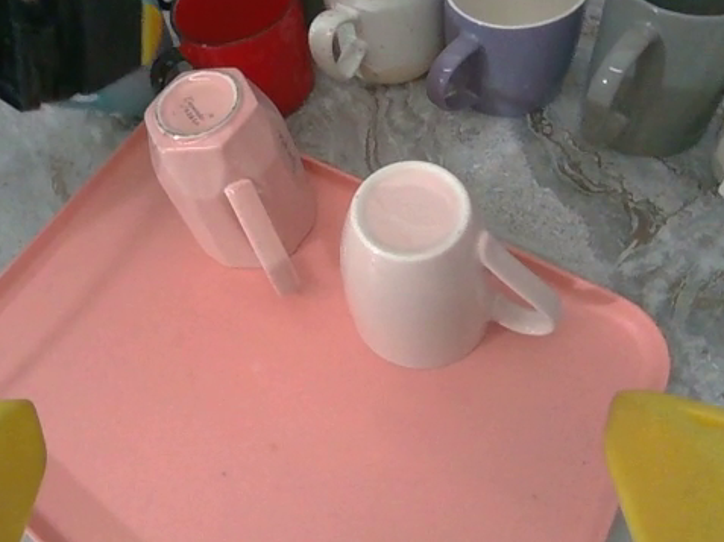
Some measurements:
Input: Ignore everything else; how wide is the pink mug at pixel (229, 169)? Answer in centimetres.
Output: 7.5 cm.
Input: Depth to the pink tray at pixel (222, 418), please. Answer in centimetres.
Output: 33.0 cm.
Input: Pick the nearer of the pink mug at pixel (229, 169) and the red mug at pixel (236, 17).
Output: The pink mug.
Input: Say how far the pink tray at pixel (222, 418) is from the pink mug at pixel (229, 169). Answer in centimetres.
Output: 14.0 cm.
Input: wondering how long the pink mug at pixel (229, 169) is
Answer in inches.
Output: 5.3 in.
